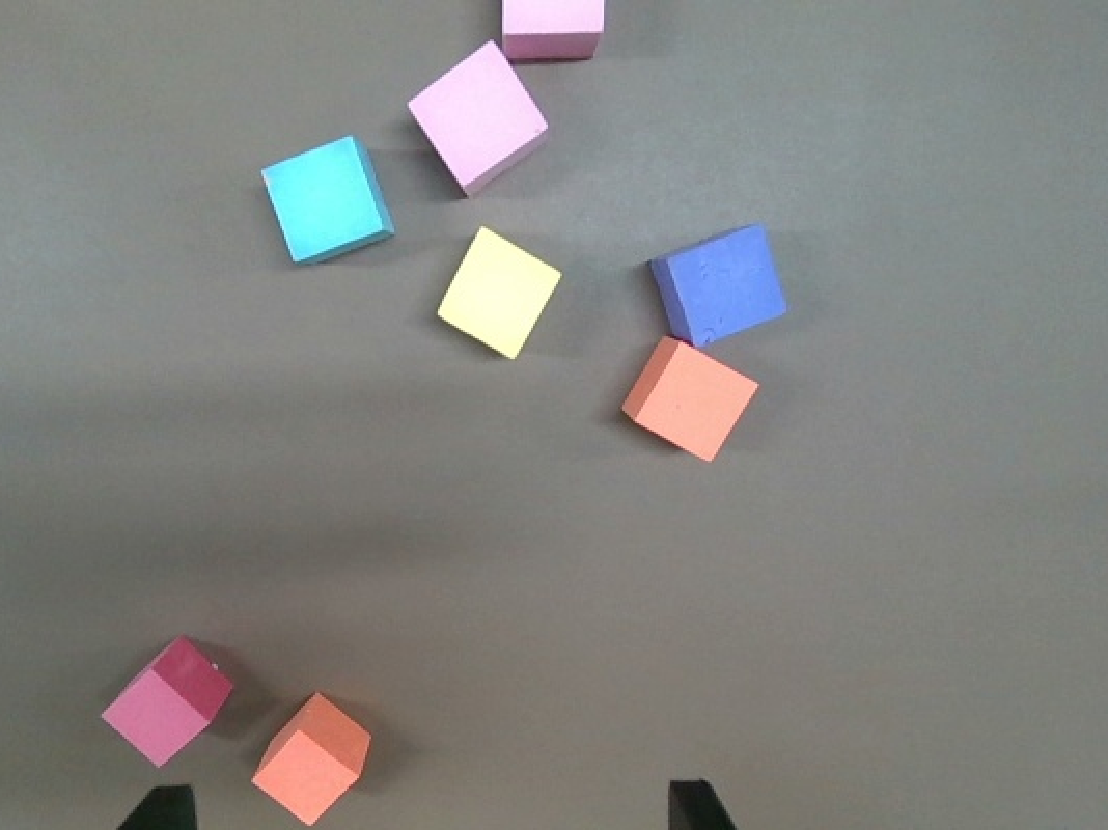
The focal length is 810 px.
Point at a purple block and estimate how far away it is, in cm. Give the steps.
Position in the image: (559, 36)
Edge pixels: (503, 30), (602, 30)
Size in the image = 602 - 503 = 99 px
Physical size ≈ 5.8 cm
Depth = focal length × physical size / size in the image = 810 × 5.8 / 99 = 47.5 cm
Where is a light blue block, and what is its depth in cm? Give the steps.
Position in the image: (324, 191)
Edge pixels: (309, 150), (345, 249)
Size in the image = √((345 - 309)² + (249 - 150)²) = 105 px
Physical size ≈ 6.3 cm
Depth = focal length × physical size / size in the image = 810 × 6.3 / 105 = 48.6 cm
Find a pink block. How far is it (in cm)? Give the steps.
Position in the image: (480, 119)
Edge pixels: (448, 72), (512, 162)
Size in the image = √((512 - 448)² + (162 - 72)²) = 110 px
Physical size ≈ 6.3 cm
Depth = focal length × physical size / size in the image = 810 × 6.3 / 110 = 46.4 cm
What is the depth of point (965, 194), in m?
0.54
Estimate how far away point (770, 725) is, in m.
0.65
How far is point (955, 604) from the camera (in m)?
0.61
